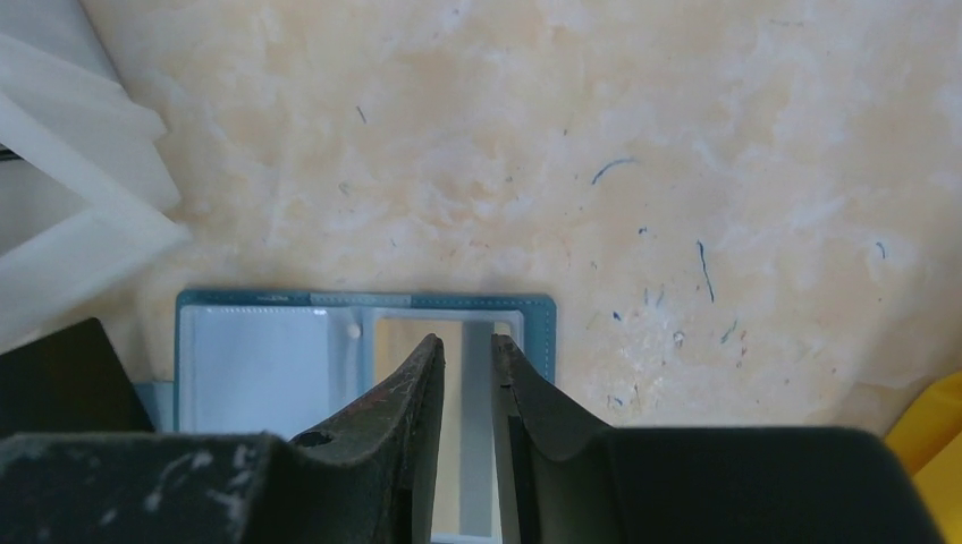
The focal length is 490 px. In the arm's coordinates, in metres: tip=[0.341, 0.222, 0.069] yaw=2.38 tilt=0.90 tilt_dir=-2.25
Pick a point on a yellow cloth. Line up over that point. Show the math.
Yellow cloth: at (923, 439)
Spot straight below the gripper: (482, 328)
Offset right in the picture ≈ 0.163 m
Offset up in the picture ≈ -0.037 m
Picture right, in the arm's axes = (cos(yaw), sin(yaw)) = (cos(2.38), sin(2.38)) = (-0.724, 0.690)
Picture up, in the arm's axes = (-sin(yaw), cos(yaw)) = (-0.690, -0.724)
Move = offset right × picture right + offset up × picture up = 0.163 × (-0.724, 0.690) + (-0.037) × (-0.690, -0.724) = (-0.092, 0.139) m
New position = tip + move = (0.341, 0.222) + (-0.092, 0.139) = (0.249, 0.361) m
Length of the move = √((-0.092)² + 0.139²) = 0.167 m
Lined up to begin with (within 0.02 m)? 0.167 ≥ 0.02, so no
